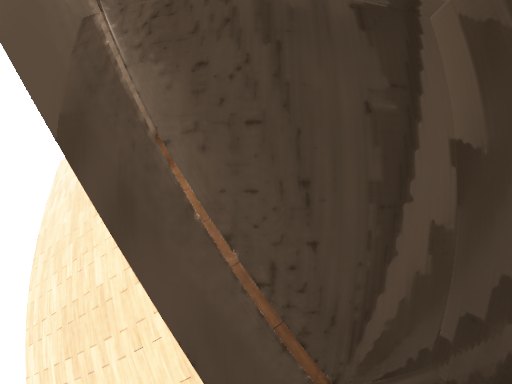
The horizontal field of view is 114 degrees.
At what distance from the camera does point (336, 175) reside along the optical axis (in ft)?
0.450

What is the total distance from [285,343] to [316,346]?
81.1cm

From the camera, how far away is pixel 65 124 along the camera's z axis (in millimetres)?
17

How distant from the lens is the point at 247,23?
0.408 ft

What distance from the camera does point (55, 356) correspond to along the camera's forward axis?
4.947 feet

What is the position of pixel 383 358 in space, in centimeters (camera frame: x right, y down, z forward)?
(13.9, 18.1, 21.5)

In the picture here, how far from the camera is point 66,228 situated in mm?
2906

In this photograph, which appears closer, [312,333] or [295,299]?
[295,299]

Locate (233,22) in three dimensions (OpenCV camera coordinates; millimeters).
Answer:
(-14, -105, 136)

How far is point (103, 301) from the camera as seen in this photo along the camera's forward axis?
1899 millimetres

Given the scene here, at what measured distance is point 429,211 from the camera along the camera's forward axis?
86mm

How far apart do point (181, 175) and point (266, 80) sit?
9.844 feet

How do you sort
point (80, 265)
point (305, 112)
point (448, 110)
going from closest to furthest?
point (448, 110) < point (305, 112) < point (80, 265)

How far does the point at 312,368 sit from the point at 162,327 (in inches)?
43.02

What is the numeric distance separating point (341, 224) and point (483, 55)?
0.134 m

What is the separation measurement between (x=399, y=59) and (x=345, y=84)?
30mm

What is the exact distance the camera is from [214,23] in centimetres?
15.7

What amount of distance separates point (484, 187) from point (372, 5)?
0.219 ft

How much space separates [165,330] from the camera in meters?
1.605

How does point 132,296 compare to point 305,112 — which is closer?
point 305,112

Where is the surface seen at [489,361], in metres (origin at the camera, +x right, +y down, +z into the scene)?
(0.122, 0.089, 0.073)

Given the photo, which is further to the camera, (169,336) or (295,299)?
(169,336)

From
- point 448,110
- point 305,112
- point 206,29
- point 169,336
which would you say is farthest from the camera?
point 169,336
